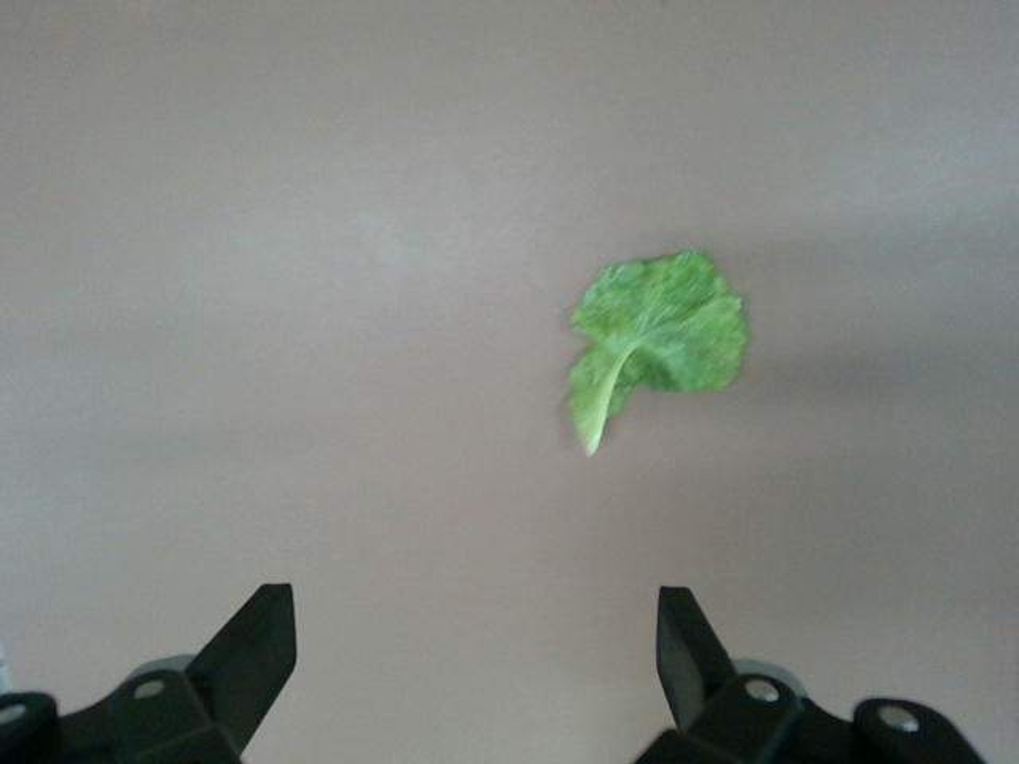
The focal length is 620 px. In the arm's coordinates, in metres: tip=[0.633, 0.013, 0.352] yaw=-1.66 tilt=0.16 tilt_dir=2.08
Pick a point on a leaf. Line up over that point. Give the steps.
Leaf: pixel (663, 325)
Going straight down, the gripper lands at: (559, 386)
Error right in the image ~ 0.081 m
Error up in the image ~ 0.050 m
Image right, in the arm's axes = (cos(yaw), sin(yaw)) = (cos(-1.66), sin(-1.66)) = (-0.089, -0.996)
Image up, in the arm's axes = (-sin(yaw), cos(yaw)) = (0.996, -0.089)
Move = error right * image right + error up * image up = 0.081 * (-0.089, -0.996) + 0.050 * (0.996, -0.089) = (0.043, -0.085) m
Goal = tip + move = (0.633, 0.013) + (0.043, -0.085) = (0.676, -0.072) m
Distance to move = sqrt(0.043**2 + (-0.085)**2) = 0.095 m
Already lined up (within 0.02 m)? 0.095 >= 0.02, so no
